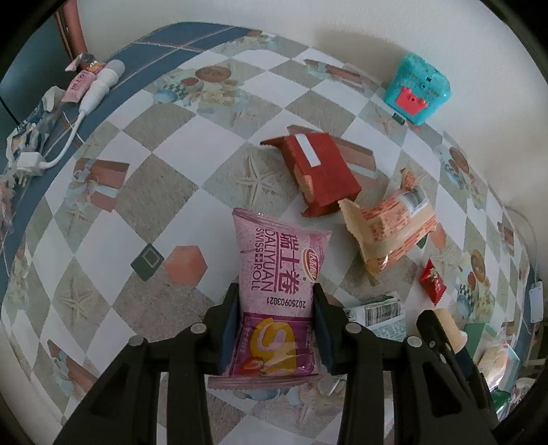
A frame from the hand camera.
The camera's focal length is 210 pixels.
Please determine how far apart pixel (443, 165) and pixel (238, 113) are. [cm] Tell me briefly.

~27.4 centimetres

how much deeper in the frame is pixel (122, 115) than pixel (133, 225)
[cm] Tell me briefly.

2.9 centimetres, approximately.

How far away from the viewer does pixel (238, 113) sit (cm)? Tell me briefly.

Looks like 18.2 centimetres.

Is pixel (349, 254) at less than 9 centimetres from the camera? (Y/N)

N

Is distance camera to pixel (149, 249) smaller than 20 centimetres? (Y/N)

Y

